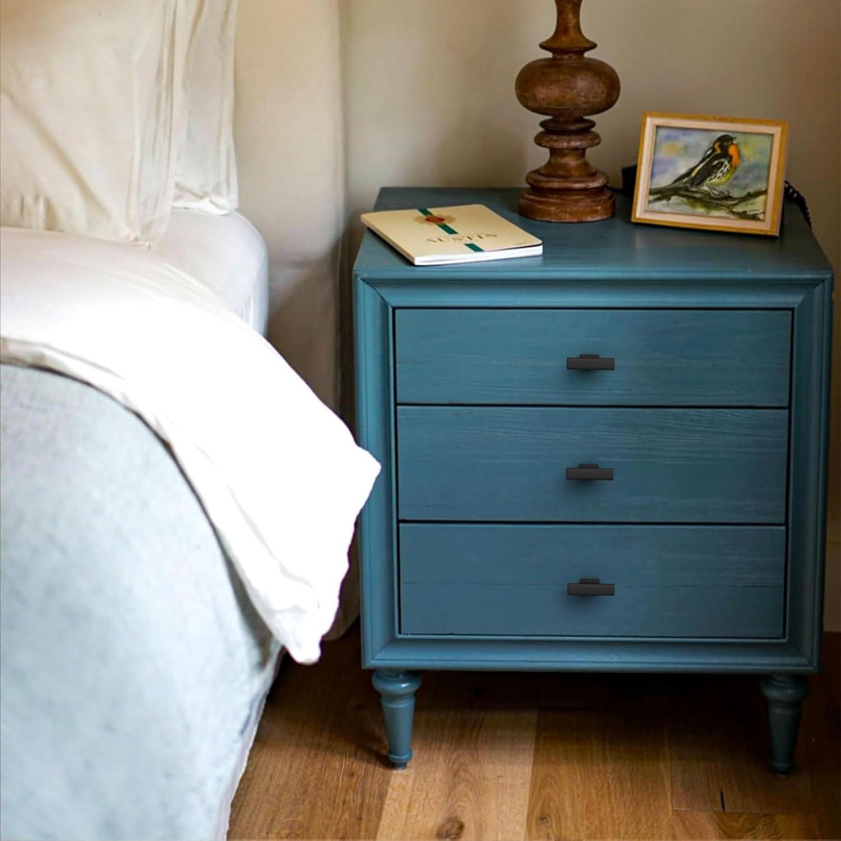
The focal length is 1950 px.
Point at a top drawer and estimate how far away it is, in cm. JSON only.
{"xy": [607, 333], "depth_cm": 203.5}
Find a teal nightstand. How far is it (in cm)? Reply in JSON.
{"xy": [594, 457], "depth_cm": 208.3}
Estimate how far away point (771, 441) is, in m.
2.063
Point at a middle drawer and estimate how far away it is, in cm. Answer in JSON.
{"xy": [609, 440], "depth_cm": 207.6}
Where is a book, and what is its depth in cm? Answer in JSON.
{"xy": [452, 235], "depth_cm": 211.4}
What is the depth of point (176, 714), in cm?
158.7
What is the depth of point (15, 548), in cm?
155.4
